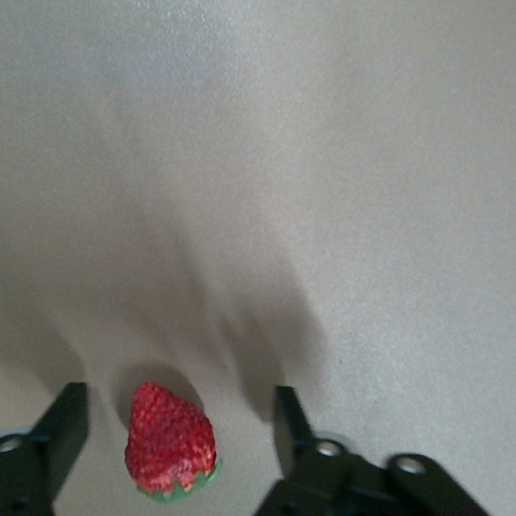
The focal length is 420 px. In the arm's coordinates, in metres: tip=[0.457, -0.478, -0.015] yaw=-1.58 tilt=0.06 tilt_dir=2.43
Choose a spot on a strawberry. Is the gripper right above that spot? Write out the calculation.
Strawberry: at (169, 441)
Where the gripper would land: (180, 420)
Offset right in the picture ≈ -0.001 m
Offset up in the picture ≈ 0.008 m (as if seen from straight overhead; perspective puts the point's pixel below the landing spot)
Picture right, in the arm's axes = (cos(yaw), sin(yaw)) = (cos(-1.58), sin(-1.58)) = (-0.009, -1.000)
Picture up, in the arm's axes = (-sin(yaw), cos(yaw)) = (1.000, -0.009)
Move = offset right * picture right + offset up * picture up = -0.001 * (-0.009, -1.000) + 0.008 * (1.000, -0.009) = (0.008, 0.001) m
Target = tip + move = (0.457, -0.478) + (0.008, 0.001) = (0.465, -0.477) m
Distance to move = sqrt(0.008^2 + 0.001^2) = 0.008 m
Lined up (within 0.02 m)? 0.008 < 0.02, so yes
